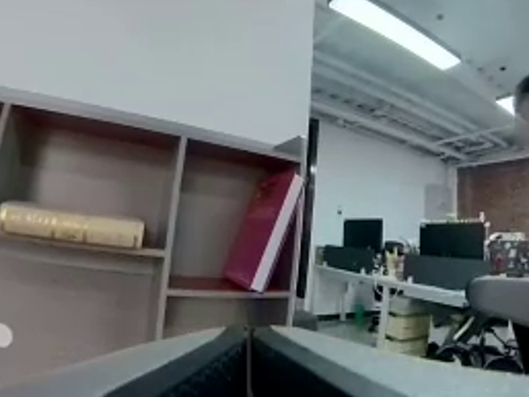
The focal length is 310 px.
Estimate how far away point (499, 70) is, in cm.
268.0
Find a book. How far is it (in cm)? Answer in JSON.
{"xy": [264, 231], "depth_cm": 60.2}
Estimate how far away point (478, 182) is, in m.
4.79
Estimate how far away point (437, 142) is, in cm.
469.2
